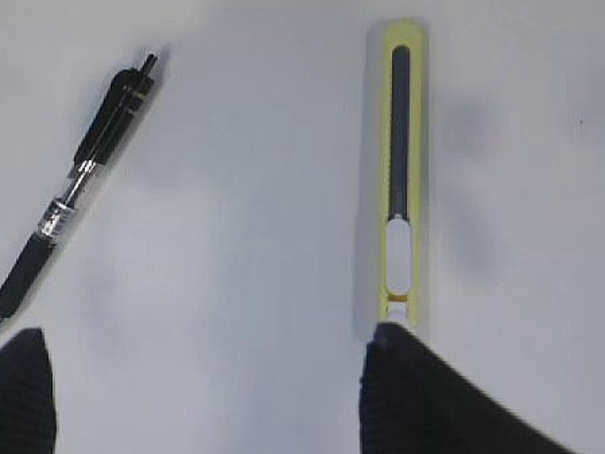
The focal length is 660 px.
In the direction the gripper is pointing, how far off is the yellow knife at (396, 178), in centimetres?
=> The yellow knife at (396, 178) is 12.9cm ahead.
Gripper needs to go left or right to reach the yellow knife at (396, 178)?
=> I'm going with right.
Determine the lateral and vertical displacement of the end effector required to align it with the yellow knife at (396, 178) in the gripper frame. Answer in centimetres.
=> You'd move 7.6cm to the right and 2.0cm down.
